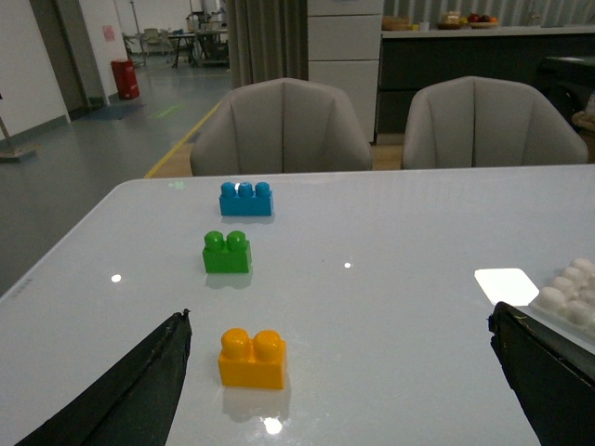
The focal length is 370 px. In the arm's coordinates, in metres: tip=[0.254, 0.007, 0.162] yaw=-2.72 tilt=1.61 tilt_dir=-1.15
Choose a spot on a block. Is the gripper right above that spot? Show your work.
Block: pixel (251, 362)
Where the gripper would land: below the image
Gap right in the image ≈ -0.047 m
Gap up in the image ≈ 0.176 m
Image right, in the arm's axes = (cos(yaw), sin(yaw)) = (cos(-2.72), sin(-2.72)) = (-0.912, -0.409)
Image up, in the arm's axes = (-sin(yaw), cos(yaw)) = (0.409, -0.912)
Move = gap right · image right + gap up · image up = -0.047 · (-0.912, -0.409) + 0.176 · (0.409, -0.912) = (0.115, -0.141) m
Target = tip + move = (0.254, 0.007) + (0.115, -0.141) = (0.369, -0.134) m
Distance to move = √(0.115² + (-0.141)²) = 0.182 m
Lined up (within 0.02 m)? 0.182 ≥ 0.02, so no
